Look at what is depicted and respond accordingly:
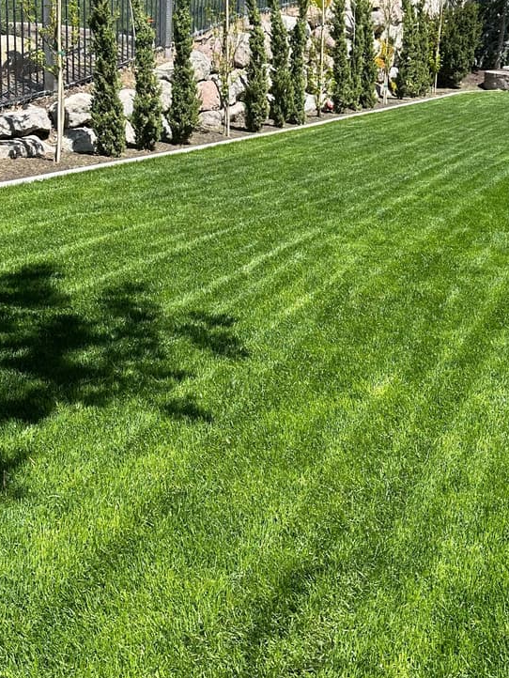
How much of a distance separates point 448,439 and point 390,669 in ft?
4.53

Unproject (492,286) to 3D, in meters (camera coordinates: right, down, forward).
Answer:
(1.51, -0.33, 5.69)

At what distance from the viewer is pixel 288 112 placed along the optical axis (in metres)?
11.9

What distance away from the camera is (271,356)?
4622 millimetres

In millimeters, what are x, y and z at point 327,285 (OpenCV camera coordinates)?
(452, -331, 5626)

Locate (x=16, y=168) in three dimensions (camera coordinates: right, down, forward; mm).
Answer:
(-2244, -1623, 8728)

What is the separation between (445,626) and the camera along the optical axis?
2811mm

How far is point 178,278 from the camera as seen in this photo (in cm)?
561

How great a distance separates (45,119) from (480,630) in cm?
796

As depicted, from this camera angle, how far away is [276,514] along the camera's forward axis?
334 centimetres

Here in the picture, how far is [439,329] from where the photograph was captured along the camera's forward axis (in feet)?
16.4

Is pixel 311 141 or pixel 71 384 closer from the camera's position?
pixel 71 384

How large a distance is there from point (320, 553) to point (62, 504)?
0.94 metres

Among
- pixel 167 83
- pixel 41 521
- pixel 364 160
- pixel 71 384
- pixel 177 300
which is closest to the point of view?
pixel 41 521

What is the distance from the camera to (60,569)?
9.99 feet

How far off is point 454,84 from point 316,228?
36.9 feet

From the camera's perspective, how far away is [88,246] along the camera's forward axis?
20.3ft

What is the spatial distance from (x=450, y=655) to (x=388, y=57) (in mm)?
13735

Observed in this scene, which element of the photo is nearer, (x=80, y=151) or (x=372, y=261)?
(x=372, y=261)

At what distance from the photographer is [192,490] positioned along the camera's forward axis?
348 centimetres

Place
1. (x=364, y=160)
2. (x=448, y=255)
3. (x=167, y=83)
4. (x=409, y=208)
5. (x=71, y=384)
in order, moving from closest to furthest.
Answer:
1. (x=71, y=384)
2. (x=448, y=255)
3. (x=409, y=208)
4. (x=364, y=160)
5. (x=167, y=83)

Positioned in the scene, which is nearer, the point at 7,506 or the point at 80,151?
the point at 7,506

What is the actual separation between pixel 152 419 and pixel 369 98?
10.9 m
